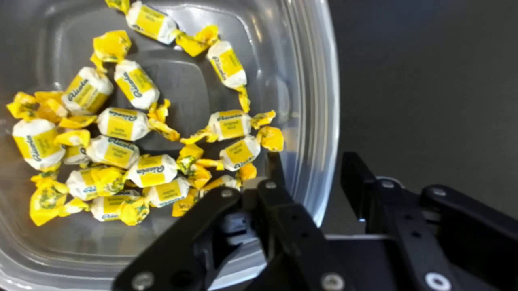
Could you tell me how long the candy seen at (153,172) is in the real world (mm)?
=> 28 mm.
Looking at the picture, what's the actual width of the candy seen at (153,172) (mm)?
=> 17 mm.
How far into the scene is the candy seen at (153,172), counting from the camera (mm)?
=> 169 mm.
